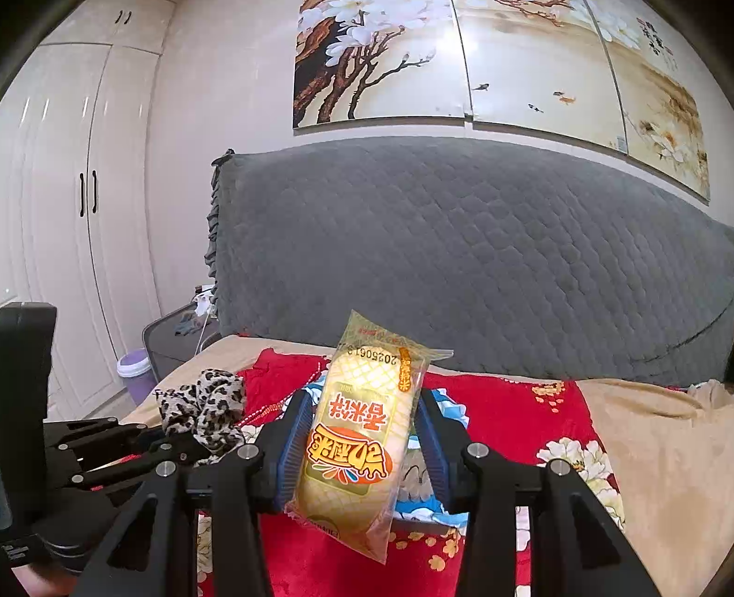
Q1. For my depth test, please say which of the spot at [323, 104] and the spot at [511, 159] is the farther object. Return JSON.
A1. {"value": "spot at [323, 104]"}

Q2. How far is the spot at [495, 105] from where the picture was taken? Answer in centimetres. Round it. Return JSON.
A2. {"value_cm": 71}

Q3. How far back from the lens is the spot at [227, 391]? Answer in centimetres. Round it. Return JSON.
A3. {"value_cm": 16}

